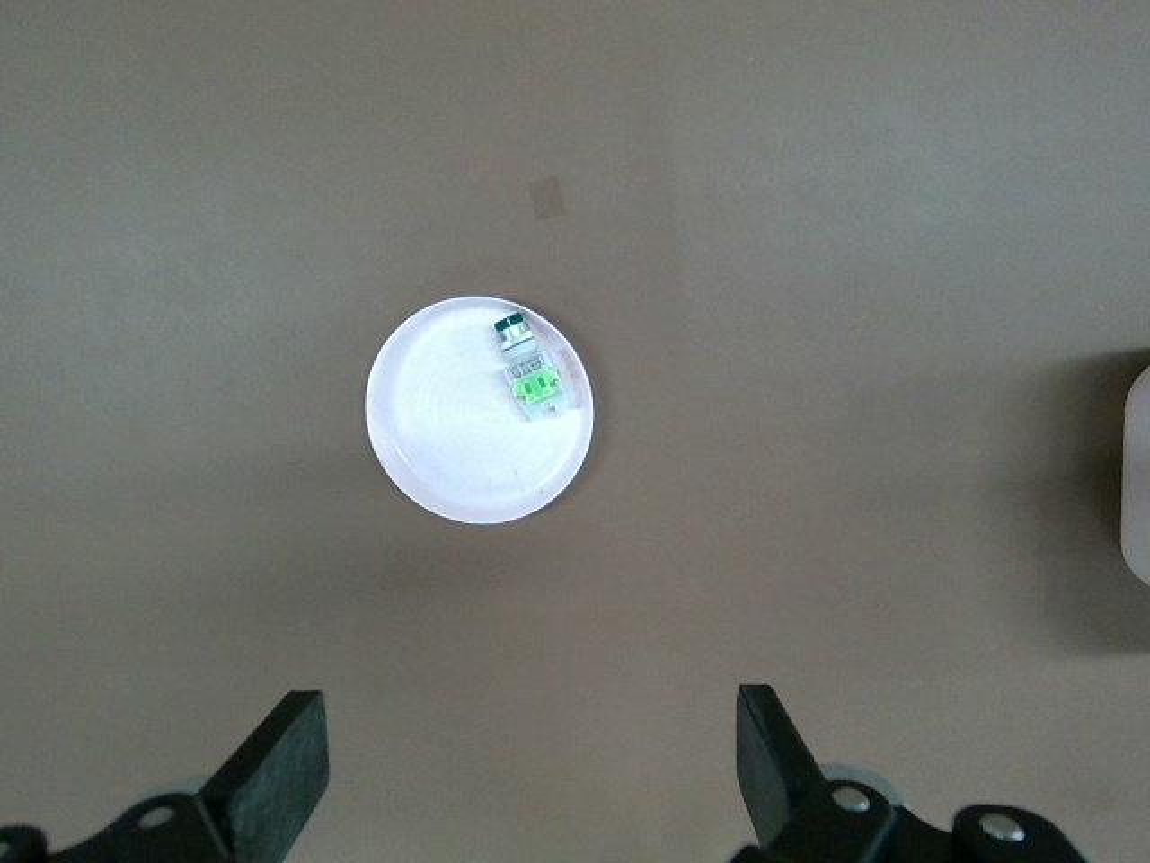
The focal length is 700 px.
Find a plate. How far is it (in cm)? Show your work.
Location: (457, 444)
Edges: (365, 409), (592, 409)
Span in pixels = 592 - 365 = 227 px
True span ≈ 18.6 cm
Depth = focal length · true span / span in pixels = 700 · 18.6 / 227 = 57.4 cm
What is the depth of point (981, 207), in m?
0.529
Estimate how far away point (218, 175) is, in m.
0.552
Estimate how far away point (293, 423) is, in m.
0.586
